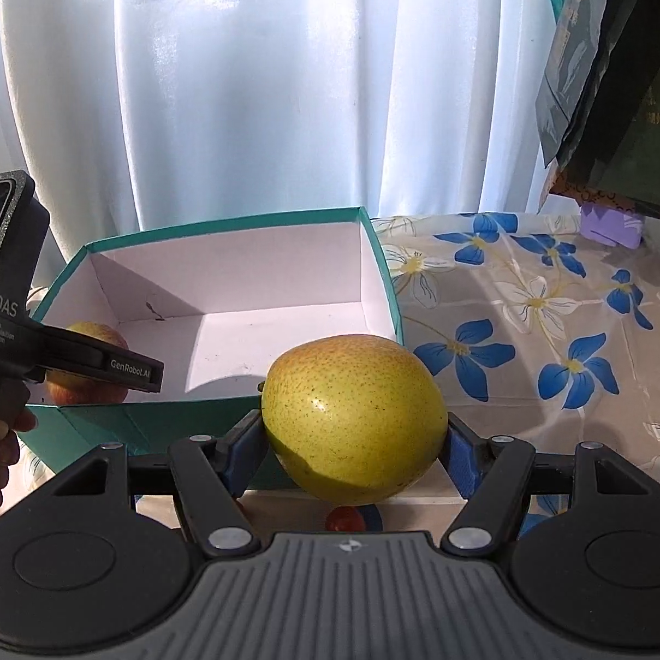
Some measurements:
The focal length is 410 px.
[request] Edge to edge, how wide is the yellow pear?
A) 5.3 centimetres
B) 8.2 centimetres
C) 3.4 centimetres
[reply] A)
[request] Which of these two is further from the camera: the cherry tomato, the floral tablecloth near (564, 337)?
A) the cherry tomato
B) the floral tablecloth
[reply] B)
